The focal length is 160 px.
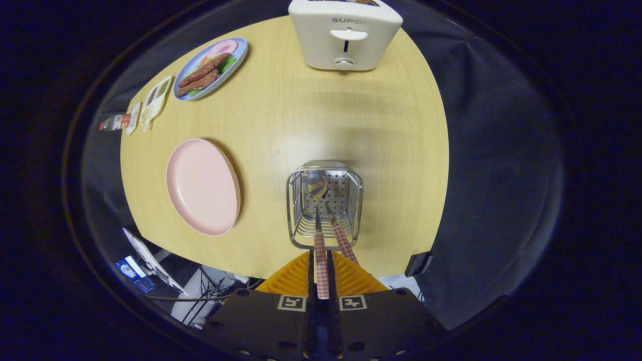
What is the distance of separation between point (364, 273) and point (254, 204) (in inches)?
9.40

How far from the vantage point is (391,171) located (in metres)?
0.258

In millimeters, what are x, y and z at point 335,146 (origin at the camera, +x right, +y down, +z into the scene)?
(16, -68, 249)

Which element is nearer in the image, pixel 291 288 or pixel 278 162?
pixel 291 288

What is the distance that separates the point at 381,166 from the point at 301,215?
0.159 m

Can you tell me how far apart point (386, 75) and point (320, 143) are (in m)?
0.198

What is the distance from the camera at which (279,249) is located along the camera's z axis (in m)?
0.301

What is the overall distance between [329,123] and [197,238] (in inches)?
17.38

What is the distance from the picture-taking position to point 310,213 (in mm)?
258

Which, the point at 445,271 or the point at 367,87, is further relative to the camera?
the point at 445,271

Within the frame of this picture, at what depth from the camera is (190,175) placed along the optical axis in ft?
0.810

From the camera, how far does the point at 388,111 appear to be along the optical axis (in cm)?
23.2

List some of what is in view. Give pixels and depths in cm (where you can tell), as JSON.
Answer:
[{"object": "wire holder", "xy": [324, 204]}, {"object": "white toaster", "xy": [345, 35]}, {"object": "light wood table", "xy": [301, 126], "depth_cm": 23.9}, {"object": "spoon", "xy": [319, 235]}]

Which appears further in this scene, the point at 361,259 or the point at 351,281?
the point at 361,259

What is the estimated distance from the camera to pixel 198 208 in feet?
0.876

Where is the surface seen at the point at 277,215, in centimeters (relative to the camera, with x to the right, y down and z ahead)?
(-8.7, 6.4, 28.0)

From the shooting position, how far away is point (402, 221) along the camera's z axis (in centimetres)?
28.1

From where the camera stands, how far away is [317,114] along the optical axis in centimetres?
23.4
